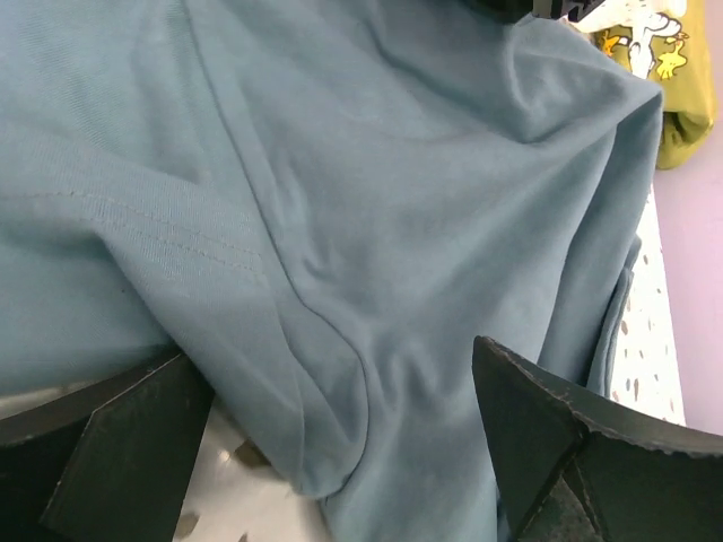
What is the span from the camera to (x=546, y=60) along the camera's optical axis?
0.204m

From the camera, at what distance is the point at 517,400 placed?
0.109 meters

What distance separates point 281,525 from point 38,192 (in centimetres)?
13.6

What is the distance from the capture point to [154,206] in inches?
4.95

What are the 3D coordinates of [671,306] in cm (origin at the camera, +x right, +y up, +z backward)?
(43.7, -4.6, -62.9)

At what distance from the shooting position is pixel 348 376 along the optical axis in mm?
160

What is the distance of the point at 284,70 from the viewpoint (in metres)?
0.168

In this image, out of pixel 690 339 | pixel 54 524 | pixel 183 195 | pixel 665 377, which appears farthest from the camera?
pixel 690 339

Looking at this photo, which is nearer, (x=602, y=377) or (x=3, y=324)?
(x=3, y=324)

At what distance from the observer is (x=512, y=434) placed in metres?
0.113

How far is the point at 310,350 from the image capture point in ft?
0.510

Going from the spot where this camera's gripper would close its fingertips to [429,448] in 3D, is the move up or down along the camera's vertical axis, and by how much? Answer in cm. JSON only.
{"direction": "down", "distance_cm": 4.5}

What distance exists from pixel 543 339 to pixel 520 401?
10.4 cm

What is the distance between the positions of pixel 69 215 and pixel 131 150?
0.032 meters

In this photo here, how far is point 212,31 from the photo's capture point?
0.510ft

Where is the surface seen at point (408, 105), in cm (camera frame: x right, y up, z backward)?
(1.7, 7.4, -19.1)

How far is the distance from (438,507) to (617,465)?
0.397 feet

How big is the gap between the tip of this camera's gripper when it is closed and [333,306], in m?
0.021

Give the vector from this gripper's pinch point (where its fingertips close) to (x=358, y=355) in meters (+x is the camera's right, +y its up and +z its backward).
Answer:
(0.004, -0.006, -0.016)

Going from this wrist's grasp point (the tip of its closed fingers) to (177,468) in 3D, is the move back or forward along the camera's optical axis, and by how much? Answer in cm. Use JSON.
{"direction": "back", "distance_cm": 3.0}

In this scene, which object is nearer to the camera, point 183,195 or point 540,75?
point 183,195

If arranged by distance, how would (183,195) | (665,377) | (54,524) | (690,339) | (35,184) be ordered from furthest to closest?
(690,339) > (665,377) > (183,195) > (35,184) > (54,524)

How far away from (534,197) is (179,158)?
153mm

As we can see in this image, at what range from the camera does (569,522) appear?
0.082 m

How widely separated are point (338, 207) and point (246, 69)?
0.060 metres

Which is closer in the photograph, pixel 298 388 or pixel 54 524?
pixel 54 524

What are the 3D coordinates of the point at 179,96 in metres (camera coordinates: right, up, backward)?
(-0.063, 0.060, -0.146)
